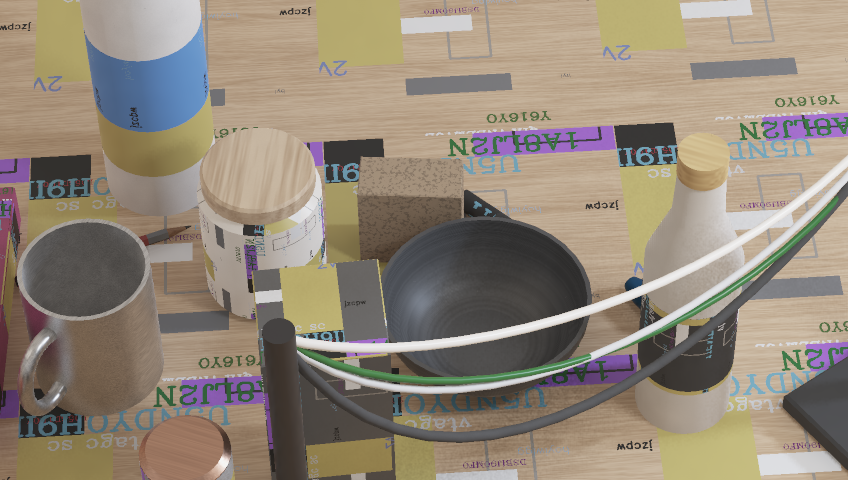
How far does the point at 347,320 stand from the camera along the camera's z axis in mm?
1549

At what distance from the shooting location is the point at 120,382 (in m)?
1.736

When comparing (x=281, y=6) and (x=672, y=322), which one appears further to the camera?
(x=281, y=6)

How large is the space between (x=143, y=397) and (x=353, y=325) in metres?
0.263

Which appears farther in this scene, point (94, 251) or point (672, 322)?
point (94, 251)

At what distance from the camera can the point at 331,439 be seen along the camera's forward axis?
5.205 ft

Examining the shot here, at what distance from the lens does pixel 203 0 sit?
78.73 inches

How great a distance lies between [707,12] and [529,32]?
0.130 m

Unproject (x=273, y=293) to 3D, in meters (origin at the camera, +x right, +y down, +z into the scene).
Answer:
(-0.085, 0.030, 1.562)

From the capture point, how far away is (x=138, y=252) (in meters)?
1.730

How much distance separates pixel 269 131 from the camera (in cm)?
176.4

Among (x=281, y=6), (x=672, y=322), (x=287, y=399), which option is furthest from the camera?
(x=281, y=6)

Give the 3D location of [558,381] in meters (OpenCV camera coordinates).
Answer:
(0.086, 0.091, 1.767)

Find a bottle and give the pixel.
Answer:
(674, 245)

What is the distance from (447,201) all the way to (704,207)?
0.238 m

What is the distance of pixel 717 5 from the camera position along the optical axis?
1988 millimetres

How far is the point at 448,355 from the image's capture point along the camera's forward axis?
1777mm

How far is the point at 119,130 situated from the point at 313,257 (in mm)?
156
